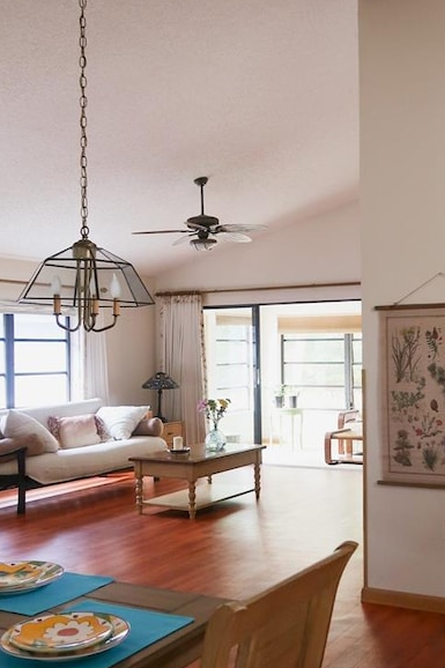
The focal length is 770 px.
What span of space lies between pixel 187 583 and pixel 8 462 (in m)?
3.03

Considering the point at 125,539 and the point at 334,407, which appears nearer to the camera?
the point at 125,539

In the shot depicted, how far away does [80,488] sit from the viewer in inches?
320

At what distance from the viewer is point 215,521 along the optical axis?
6243 millimetres

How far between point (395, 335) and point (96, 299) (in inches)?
76.0

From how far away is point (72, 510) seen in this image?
22.9 ft

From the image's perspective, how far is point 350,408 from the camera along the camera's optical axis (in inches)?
440

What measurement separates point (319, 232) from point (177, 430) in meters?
2.94

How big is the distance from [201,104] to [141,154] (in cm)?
85

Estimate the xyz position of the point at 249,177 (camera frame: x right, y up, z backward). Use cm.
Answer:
(26, 149, -743)

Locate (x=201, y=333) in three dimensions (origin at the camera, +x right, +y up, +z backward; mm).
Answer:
(-261, 5, -10019)

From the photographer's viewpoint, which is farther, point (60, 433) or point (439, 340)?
point (60, 433)

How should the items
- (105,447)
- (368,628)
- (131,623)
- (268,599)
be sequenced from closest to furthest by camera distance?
1. (268,599)
2. (131,623)
3. (368,628)
4. (105,447)

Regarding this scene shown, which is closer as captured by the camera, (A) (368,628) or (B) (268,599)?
(B) (268,599)

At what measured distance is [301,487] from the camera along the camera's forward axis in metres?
7.71

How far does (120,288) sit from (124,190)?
428 cm

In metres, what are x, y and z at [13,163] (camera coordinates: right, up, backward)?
(-1.56, 1.28, -5.99)

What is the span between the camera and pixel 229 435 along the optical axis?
417 inches

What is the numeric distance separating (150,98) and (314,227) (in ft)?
13.6

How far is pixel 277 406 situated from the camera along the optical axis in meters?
11.6

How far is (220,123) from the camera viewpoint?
20.0 ft

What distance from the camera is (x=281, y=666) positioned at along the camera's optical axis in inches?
56.2

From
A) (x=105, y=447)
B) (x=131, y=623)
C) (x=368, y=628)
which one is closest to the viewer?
(x=131, y=623)
